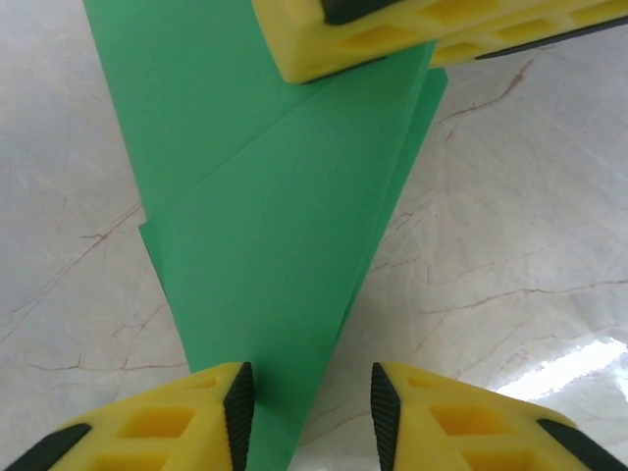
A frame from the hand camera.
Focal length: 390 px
Q: Find the distance between the spot at (43, 207) and the camera.
(1) 8.0 inches (2) 1.6 inches (3) 4.7 inches (4) 2.7 inches
A: 3
Q: What depth would a depth sensor at the camera report for the spot at (182, 247)?
(1) 1.5 inches (2) 4.3 inches (3) 7.2 inches (4) 2.6 inches
A: 2
Q: What's the camera's distance to the spot at (147, 358)?
(1) 7.8 inches (2) 4.4 inches (3) 24.4 inches (4) 13.8 inches
A: 2
Q: Could you estimate how far the spot at (122, 403) is from the camera?
(1) 1.9 inches (2) 2.7 inches (3) 3.9 inches
A: 2
Q: How far does the camera sit from the spot at (177, 373)?
(1) 4.4 inches (2) 8.6 inches
A: 1
Q: Tell me how far into the scene the spot at (281, 209) sits, measured from the camera.
(1) 8.1 inches (2) 0.8 inches (3) 3.7 inches (4) 1.7 inches
A: 3
